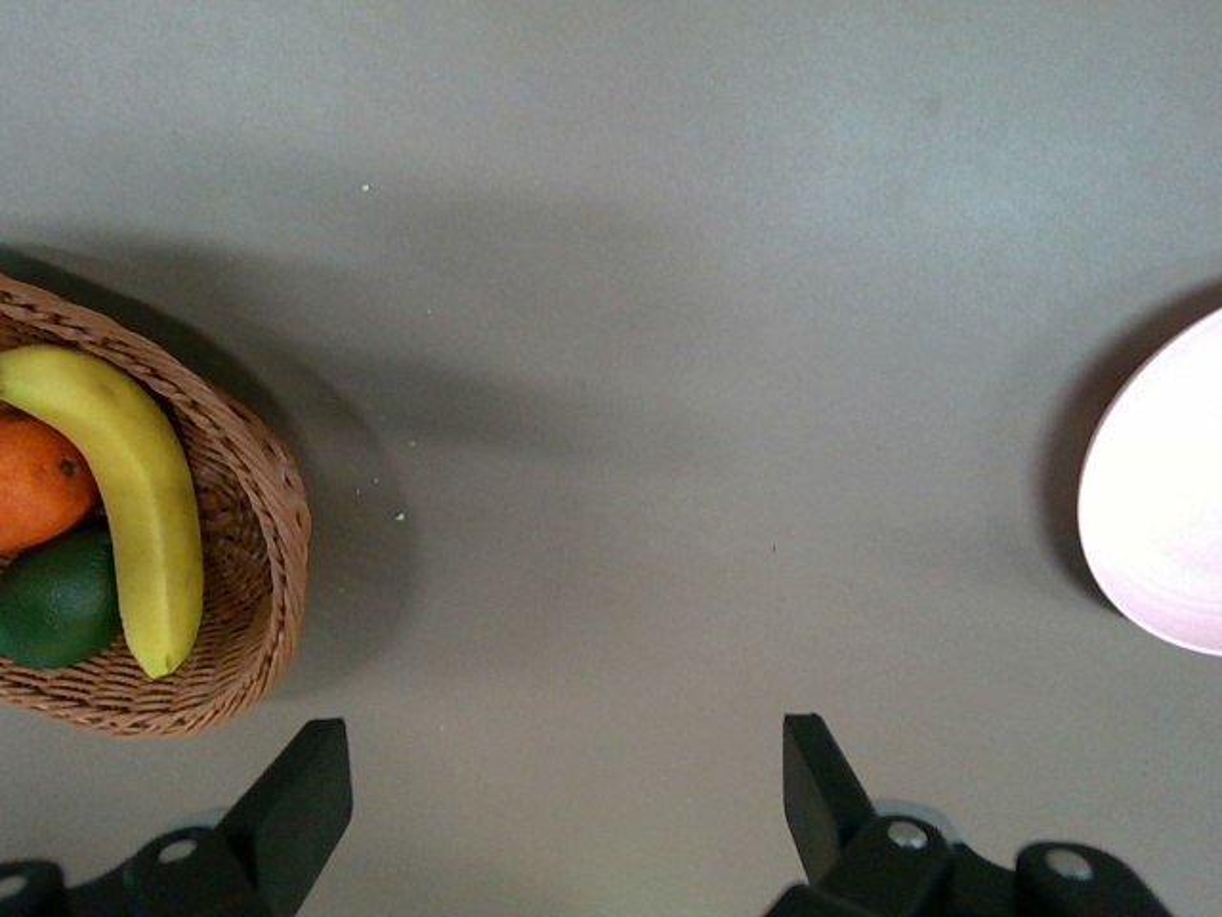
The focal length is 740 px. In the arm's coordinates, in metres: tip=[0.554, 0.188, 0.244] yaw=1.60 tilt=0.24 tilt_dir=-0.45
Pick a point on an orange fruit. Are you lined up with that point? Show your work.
Orange fruit: pixel (48, 491)
Going straight down, the gripper lands at: (642, 422)
Gap right in the image ≈ -0.300 m
Gap up in the image ≈ -0.025 m
Image right, in the arm's axes = (cos(yaw), sin(yaw)) = (cos(1.60), sin(1.60)) = (-0.029, 1.000)
Image up, in the arm's axes = (-sin(yaw), cos(yaw)) = (-1.000, -0.029)
Move = gap right × image right + gap up × image up = -0.300 × (-0.029, 1.000) + (-0.025) × (-1.000, -0.029) = (0.034, -0.299) m
Target = tip + move = (0.554, 0.188) + (0.034, -0.299) = (0.588, -0.111) m
Length of the move = √(0.034² + (-0.299)²) = 0.301 m
Lined up (within 0.02 m)? 0.301 ≥ 0.02, so no
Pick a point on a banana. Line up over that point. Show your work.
Banana: pixel (69, 390)
Going straight down, the gripper lands at: (642, 422)
Gap right in the image ≈ -0.265 m
Gap up in the image ≈ 0.031 m
Image right, in the arm's axes = (cos(yaw), sin(yaw)) = (cos(1.60), sin(1.60)) = (-0.029, 1.000)
Image up, in the arm's axes = (-sin(yaw), cos(yaw)) = (-1.000, -0.029)
Move = gap right × image right + gap up × image up = -0.265 × (-0.029, 1.000) + 0.031 × (-1.000, -0.029) = (-0.023, -0.266) m
Target = tip + move = (0.554, 0.188) + (-0.023, -0.266) = (0.531, -0.078) m
Length of the move = √((-0.023)² + (-0.266)²) = 0.267 m
Lined up before moving (within 0.02 m)? 0.267 ≥ 0.02, so no
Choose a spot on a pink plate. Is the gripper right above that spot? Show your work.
Pink plate: pixel (1152, 472)
Going straight down, the gripper lands at: (642, 422)
Gap right in the image ≈ 0.259 m
Gap up in the image ≈ -0.019 m
Image right, in the arm's axes = (cos(yaw), sin(yaw)) = (cos(1.60), sin(1.60)) = (-0.029, 1.000)
Image up, in the arm's axes = (-sin(yaw), cos(yaw)) = (-1.000, -0.029)
Move = gap right × image right + gap up × image up = 0.259 × (-0.029, 1.000) + (-0.019) × (-1.000, -0.029) = (0.011, 0.260) m
Target = tip + move = (0.554, 0.188) + (0.011, 0.260) = (0.565, 0.448) m
Length of the move = √(0.011² + 0.260²) = 0.260 m
Lined up (within 0.02 m)? 0.260 ≥ 0.02, so no
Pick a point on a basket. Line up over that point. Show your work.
Basket: pixel (249, 478)
Going straight down, the gripper lands at: (642, 422)
Gap right in the image ≈ -0.183 m
Gap up in the image ≈ -0.011 m
Image right, in the arm's axes = (cos(yaw), sin(yaw)) = (cos(1.60), sin(1.60)) = (-0.029, 1.000)
Image up, in the arm's axes = (-sin(yaw), cos(yaw)) = (-1.000, -0.029)
Move = gap right × image right + gap up × image up = -0.183 × (-0.029, 1.000) + (-0.011) × (-1.000, -0.029) = (0.016, -0.183) m
Target = tip + move = (0.554, 0.188) + (0.016, -0.183) = (0.570, 0.005) m
Length of the move = √(0.016² + (-0.183)²) = 0.184 m
Lined up before moving (within 0.02 m)? 0.184 ≥ 0.02, so no
